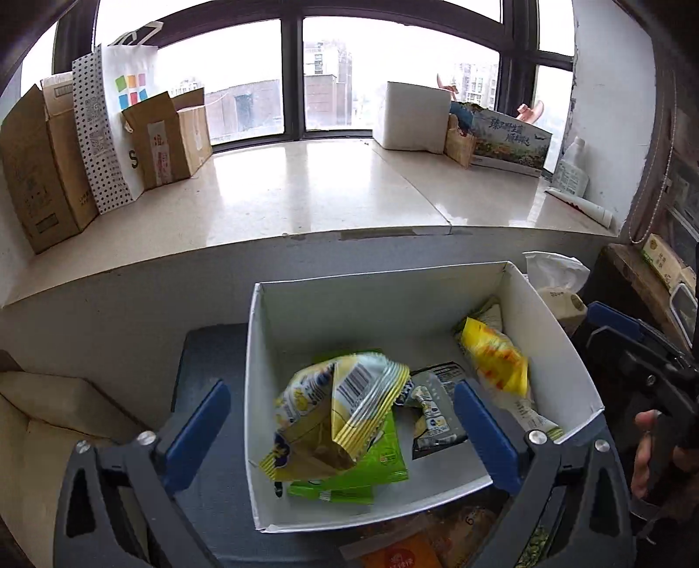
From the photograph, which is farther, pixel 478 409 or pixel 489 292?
pixel 489 292

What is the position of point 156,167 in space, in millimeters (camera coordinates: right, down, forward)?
(-416, -298, 429)

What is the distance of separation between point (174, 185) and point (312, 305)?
1.492ft

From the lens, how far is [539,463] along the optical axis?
0.05 meters

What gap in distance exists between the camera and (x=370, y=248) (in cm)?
31.4

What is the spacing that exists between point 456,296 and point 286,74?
71.5 centimetres

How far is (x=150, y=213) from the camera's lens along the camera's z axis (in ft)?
1.17

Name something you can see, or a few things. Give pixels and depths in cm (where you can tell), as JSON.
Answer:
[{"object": "pale yellow bag", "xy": [332, 415]}, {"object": "white box", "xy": [555, 332], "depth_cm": 21.1}]

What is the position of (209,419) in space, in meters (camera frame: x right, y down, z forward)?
(-0.055, 0.047, 0.091)

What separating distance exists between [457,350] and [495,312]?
0.07m

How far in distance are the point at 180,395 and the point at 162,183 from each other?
468 mm

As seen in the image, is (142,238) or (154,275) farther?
(142,238)

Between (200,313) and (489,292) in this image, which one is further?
(200,313)

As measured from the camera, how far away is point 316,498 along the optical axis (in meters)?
0.20

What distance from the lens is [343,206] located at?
33.9 cm

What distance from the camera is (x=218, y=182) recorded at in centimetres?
43.0

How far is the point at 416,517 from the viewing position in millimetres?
179

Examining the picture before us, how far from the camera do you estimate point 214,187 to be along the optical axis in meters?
0.41
